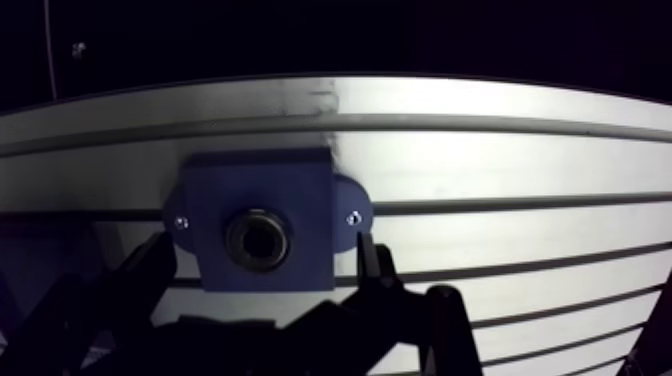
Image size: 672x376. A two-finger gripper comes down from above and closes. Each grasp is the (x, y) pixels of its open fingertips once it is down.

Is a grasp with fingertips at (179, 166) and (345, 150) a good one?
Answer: Yes

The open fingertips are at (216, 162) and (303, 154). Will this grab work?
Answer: No

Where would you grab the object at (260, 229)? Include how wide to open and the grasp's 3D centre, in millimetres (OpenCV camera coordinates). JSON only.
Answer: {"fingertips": [[187, 220], [347, 215]], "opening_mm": 90, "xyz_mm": [-36, 11, 206]}

